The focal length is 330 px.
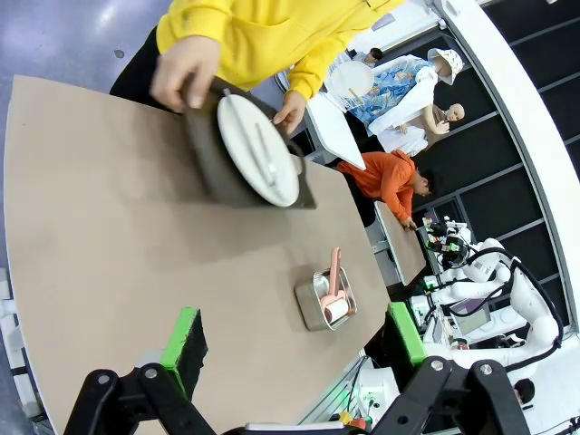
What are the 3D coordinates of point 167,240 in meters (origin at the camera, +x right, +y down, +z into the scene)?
(-0.176, 0.026, 0.451)

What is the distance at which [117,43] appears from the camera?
154.5 centimetres

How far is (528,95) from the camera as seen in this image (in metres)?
3.411

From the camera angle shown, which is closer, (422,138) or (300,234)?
(300,234)

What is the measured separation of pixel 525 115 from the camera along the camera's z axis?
137.21 inches

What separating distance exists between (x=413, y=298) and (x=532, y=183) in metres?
3.009

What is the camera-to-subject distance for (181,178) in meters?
0.522

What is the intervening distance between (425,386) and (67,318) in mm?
346

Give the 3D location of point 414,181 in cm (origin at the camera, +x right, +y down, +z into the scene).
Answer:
(99.9, -32.5, 248.8)

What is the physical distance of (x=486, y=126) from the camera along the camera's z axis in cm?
394.6

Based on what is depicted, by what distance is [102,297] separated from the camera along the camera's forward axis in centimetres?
33.2

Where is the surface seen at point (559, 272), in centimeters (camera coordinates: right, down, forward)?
(375.1, 69.4, 343.1)

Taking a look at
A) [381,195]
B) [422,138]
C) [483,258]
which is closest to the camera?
[483,258]

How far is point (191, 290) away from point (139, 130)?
26.4 cm

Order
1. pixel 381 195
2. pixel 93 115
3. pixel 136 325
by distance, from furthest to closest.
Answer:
pixel 381 195 → pixel 93 115 → pixel 136 325

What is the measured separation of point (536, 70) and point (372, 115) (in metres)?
3.365

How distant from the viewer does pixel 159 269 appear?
42.0 centimetres

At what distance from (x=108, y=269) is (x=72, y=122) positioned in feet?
0.685

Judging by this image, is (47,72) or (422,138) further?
(422,138)

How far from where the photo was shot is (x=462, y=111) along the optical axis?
2.643 metres

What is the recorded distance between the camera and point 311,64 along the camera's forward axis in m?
0.823

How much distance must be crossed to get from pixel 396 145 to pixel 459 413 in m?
3.167

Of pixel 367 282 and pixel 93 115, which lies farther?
pixel 367 282
